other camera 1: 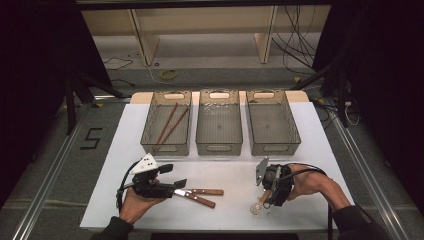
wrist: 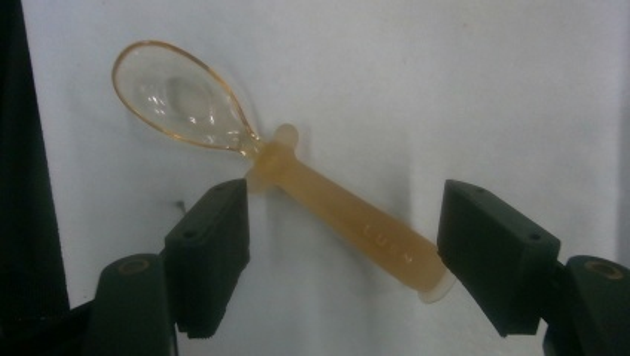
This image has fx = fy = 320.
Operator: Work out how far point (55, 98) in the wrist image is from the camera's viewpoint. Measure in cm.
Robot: 11.3
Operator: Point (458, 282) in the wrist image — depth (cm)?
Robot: 12.9
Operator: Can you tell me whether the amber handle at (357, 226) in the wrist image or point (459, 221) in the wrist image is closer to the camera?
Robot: point (459, 221) in the wrist image
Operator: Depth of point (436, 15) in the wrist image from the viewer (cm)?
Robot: 11.8
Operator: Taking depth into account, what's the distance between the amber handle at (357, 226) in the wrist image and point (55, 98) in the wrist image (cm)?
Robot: 11.6
